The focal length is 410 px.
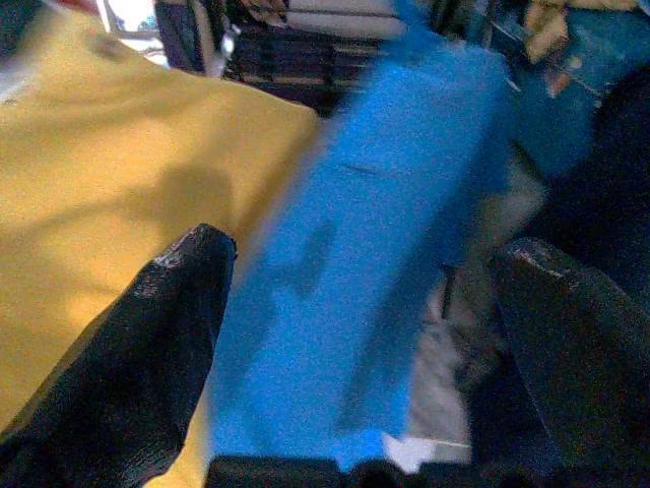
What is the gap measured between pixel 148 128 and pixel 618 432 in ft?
0.871

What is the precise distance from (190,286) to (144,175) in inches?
8.20

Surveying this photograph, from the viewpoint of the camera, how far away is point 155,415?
0.225ft

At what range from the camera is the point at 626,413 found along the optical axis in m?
0.062

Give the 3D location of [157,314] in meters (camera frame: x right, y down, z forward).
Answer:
(-0.027, 0.012, 0.067)

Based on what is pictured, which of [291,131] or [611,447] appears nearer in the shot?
[611,447]

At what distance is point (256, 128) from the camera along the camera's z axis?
31.9cm

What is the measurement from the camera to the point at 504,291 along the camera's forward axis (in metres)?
0.100

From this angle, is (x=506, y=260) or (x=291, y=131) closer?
(x=506, y=260)

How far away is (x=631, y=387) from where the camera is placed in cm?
6.2

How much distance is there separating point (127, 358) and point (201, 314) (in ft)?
0.071

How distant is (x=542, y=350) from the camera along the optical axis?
0.084 meters

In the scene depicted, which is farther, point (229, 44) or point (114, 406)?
point (229, 44)

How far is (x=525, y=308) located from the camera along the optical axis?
91 mm

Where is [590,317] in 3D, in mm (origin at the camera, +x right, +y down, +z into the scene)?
(46, 13, 71)

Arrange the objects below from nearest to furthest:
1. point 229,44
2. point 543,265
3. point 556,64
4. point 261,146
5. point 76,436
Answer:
point 76,436 < point 543,265 < point 261,146 < point 556,64 < point 229,44

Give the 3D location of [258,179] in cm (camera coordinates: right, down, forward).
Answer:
(-5.3, -4.7, 33.0)

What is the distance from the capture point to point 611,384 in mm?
65

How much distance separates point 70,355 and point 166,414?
1.9 centimetres

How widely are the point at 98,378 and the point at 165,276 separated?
2.1 cm

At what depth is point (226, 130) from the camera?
0.976 feet

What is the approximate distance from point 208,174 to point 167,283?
23.2cm

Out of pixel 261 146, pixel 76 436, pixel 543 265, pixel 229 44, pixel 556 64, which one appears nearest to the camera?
pixel 76 436
